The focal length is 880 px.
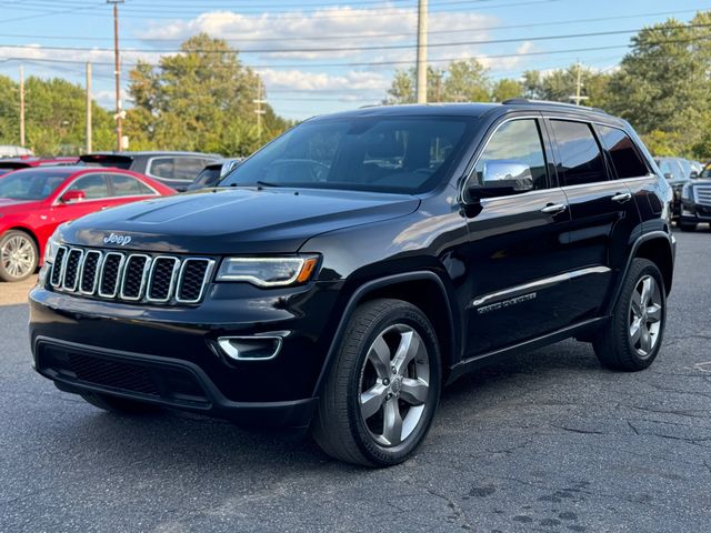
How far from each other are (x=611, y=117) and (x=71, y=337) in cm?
426

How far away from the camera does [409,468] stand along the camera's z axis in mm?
4289

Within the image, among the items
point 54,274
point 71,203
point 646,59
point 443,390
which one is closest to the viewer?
point 54,274

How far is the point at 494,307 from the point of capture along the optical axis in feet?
15.7

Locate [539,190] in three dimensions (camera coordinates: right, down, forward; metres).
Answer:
(1.10, -0.45, 5.28)

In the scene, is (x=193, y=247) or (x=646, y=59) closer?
(x=193, y=247)

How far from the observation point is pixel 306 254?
380 centimetres

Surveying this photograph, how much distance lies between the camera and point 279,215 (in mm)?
4074

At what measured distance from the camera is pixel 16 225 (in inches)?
465

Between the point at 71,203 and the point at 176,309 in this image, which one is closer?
the point at 176,309

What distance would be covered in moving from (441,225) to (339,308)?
2.82 ft

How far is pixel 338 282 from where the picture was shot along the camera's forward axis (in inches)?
151

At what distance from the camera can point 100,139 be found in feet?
200

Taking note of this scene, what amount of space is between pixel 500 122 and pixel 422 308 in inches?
51.3

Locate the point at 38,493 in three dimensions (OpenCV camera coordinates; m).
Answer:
(-1.41, 1.01, 3.94)

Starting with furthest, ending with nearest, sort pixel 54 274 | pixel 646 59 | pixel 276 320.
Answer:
pixel 646 59, pixel 54 274, pixel 276 320

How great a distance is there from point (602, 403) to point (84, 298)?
3.21 m

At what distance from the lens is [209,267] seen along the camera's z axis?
376 cm

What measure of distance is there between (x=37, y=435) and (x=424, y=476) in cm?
214

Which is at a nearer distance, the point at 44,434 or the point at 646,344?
the point at 44,434

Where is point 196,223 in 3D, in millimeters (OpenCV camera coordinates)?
(-720, -193, 3996)

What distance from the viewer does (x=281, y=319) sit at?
3.69 metres

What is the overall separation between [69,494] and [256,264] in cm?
134
